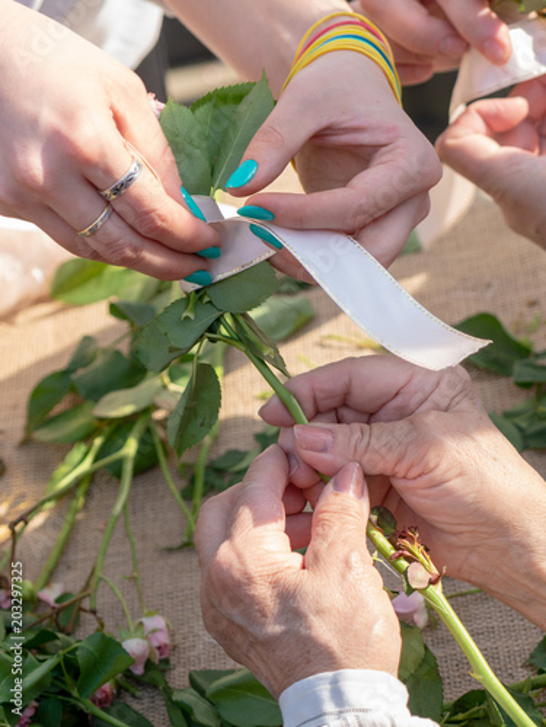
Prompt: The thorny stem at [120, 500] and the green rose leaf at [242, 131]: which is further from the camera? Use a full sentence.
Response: Of the thorny stem at [120, 500] and the green rose leaf at [242, 131], the camera is farther from the thorny stem.

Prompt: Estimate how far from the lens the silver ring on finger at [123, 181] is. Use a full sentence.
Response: The z-distance from the camera to the silver ring on finger at [123, 181] is 22 inches.

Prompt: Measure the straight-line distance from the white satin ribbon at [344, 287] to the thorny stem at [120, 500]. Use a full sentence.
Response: As the crow flies, the white satin ribbon at [344, 287] to the thorny stem at [120, 500] is 9 inches.

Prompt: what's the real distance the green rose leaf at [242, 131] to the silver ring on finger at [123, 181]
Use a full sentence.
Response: From the green rose leaf at [242, 131] to the silver ring on finger at [123, 181] it is 3 inches.

